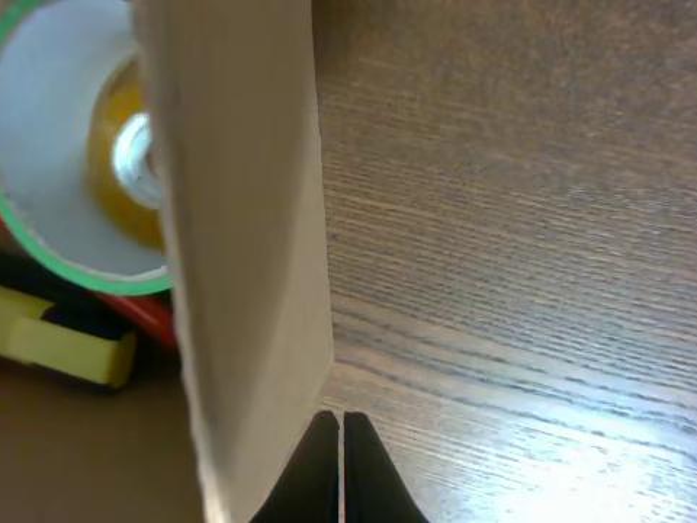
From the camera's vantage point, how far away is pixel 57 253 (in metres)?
0.148

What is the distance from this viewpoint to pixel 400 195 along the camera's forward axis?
0.172 m

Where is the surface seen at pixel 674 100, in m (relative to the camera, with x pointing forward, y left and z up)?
(0.149, -0.104, 0.051)

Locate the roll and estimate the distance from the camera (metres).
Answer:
(58, 161), 0.160 metres

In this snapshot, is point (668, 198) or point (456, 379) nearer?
point (668, 198)

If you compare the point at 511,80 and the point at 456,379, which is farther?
the point at 456,379

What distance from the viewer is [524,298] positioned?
173 millimetres

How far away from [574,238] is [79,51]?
17.5cm

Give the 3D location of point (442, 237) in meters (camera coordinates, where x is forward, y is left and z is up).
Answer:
(0.173, -0.034, 0.009)

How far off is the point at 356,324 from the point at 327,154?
67mm

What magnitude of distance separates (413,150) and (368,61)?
0.034 meters

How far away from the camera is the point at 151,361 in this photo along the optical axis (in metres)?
0.182

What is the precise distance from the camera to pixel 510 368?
18.0cm

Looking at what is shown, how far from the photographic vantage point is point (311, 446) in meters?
0.075

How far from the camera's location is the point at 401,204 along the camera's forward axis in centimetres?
17.3

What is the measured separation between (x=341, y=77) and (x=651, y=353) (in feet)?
0.486

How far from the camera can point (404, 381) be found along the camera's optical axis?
18.9cm

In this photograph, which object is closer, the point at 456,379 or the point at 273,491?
the point at 273,491
